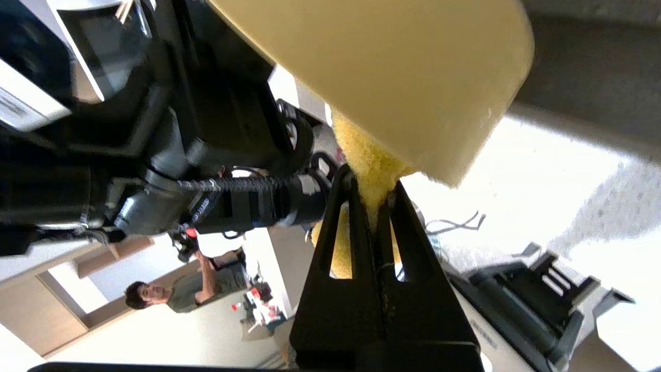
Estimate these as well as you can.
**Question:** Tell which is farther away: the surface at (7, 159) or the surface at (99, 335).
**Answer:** surface at (99, 335)

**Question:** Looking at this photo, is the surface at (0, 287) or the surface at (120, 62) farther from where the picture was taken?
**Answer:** surface at (0, 287)

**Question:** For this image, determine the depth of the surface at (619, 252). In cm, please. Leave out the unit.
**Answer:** 22.7

